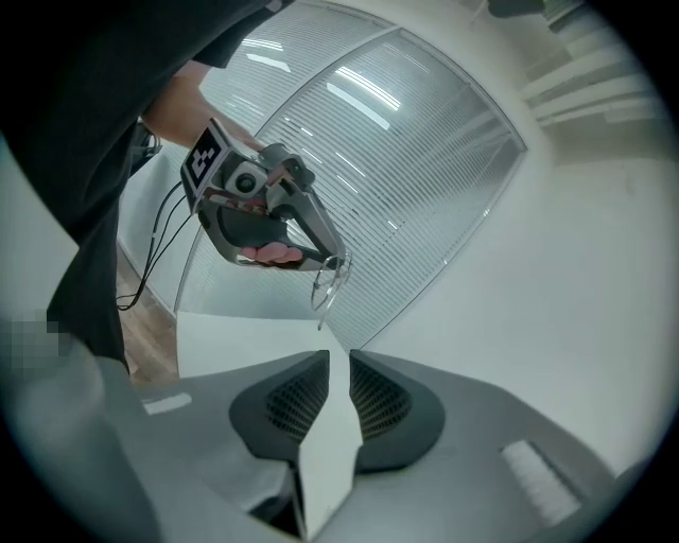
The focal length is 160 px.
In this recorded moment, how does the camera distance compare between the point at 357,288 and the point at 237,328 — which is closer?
the point at 237,328

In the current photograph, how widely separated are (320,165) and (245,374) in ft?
2.32

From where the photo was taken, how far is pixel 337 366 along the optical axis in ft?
1.74

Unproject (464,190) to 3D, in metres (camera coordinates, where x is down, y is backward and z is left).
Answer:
(-0.400, -0.650, -0.632)

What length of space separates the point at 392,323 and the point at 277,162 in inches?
31.87

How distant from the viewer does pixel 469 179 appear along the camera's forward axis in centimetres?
63.3

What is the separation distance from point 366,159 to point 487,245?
70.1cm

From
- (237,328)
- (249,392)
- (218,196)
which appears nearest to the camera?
(249,392)

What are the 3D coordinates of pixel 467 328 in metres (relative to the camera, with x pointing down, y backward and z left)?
(0.259, -0.566, -0.552)

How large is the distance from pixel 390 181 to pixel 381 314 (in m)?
0.63

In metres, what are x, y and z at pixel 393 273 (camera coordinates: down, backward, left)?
(0.021, -0.732, -0.249)

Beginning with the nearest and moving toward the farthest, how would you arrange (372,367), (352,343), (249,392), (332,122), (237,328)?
(249,392)
(372,367)
(237,328)
(332,122)
(352,343)

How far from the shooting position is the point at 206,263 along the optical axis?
0.63 m

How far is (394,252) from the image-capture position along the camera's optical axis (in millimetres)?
708

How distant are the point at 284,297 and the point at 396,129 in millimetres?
909

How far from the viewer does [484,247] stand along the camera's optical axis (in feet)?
2.06

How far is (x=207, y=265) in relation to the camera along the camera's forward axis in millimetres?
637

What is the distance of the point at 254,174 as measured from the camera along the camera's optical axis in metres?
0.11

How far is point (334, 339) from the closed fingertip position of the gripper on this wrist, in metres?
0.62

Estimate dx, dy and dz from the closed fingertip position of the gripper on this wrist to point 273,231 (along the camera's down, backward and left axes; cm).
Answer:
(-9.1, -5.0, 6.2)

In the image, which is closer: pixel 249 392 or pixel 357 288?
pixel 249 392

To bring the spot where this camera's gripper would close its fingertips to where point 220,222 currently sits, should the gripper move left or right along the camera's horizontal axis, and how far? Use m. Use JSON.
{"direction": "left", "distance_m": 0.087}

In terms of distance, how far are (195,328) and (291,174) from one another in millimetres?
398

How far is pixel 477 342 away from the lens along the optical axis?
51.2 cm

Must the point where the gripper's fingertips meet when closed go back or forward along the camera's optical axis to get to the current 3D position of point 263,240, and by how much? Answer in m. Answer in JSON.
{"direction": "forward", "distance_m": 0.031}

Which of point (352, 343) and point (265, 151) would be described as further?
point (352, 343)

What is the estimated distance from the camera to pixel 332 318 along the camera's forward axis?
76.4cm
